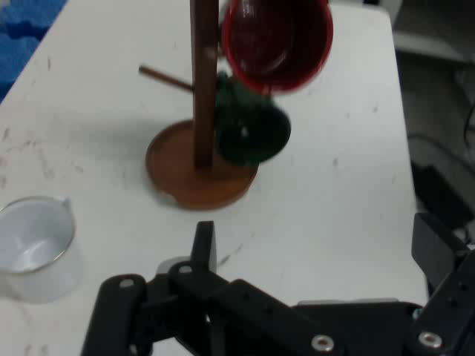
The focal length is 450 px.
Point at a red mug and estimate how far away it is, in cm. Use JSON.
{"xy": [276, 41], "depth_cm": 43.4}
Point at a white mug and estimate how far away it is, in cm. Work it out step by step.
Pixel: (40, 256)
Edges: (41, 196), (41, 302)
Size in pixels = 302 - 196 = 106 px
True size ≈ 10.9 cm
Distance from the camera = focal length × true size / size in pixels = 450 × 10.9 / 106 = 46.3 cm
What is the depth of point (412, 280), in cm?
51.8
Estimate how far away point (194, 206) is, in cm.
53.9
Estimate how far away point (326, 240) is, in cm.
54.3
